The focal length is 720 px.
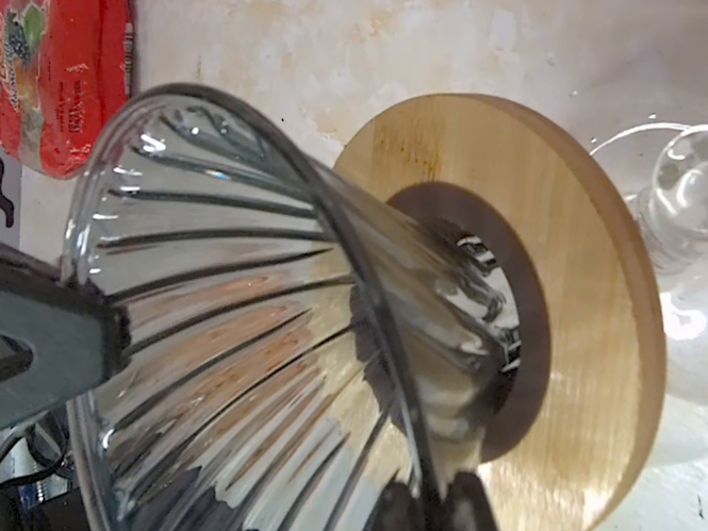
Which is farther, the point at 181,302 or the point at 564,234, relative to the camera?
the point at 181,302

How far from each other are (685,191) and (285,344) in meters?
0.10

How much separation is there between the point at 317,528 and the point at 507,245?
0.230 ft

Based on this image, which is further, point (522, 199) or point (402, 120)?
point (402, 120)

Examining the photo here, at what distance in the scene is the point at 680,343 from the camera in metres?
0.25

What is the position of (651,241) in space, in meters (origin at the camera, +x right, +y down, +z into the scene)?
(0.064, -0.005, 0.151)

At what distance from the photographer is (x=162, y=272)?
0.563 ft

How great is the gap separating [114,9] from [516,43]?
12.87 inches

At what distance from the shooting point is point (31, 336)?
16.3 cm

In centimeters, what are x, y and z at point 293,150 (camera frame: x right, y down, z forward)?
(-1.0, -1.8, 11.8)

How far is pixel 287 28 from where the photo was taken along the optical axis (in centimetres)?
38.8

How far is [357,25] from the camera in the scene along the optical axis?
13.68 inches

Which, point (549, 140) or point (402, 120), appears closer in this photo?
point (549, 140)

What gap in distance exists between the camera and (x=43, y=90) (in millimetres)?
513

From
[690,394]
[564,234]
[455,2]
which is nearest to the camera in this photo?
[564,234]

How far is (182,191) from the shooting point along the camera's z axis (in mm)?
162

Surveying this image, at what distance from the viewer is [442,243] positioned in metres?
0.16

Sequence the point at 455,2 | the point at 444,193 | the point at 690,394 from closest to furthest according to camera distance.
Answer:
1. the point at 444,193
2. the point at 690,394
3. the point at 455,2

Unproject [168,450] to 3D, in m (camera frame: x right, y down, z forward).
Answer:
(-0.041, 0.037, 0.180)

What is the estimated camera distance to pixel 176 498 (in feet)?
0.58

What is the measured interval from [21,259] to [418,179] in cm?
9.0

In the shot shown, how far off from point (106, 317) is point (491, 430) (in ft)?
0.28

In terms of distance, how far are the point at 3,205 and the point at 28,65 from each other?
25.8 centimetres
